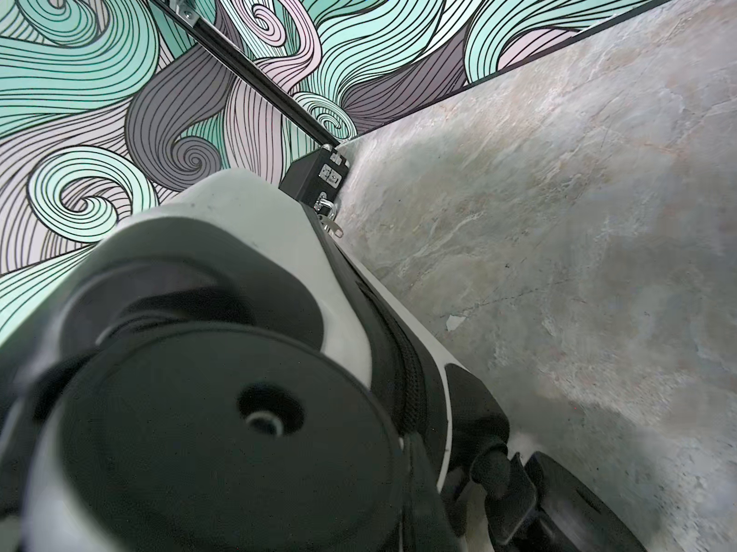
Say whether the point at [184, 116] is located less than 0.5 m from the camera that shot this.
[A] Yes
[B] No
B
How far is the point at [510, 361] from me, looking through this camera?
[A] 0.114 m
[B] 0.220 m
B
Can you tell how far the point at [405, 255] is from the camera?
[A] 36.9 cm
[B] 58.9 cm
A
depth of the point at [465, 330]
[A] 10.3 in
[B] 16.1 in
A
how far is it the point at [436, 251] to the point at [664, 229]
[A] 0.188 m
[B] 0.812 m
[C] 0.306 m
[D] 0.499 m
A
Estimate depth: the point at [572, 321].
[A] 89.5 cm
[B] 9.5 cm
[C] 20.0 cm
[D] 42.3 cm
C
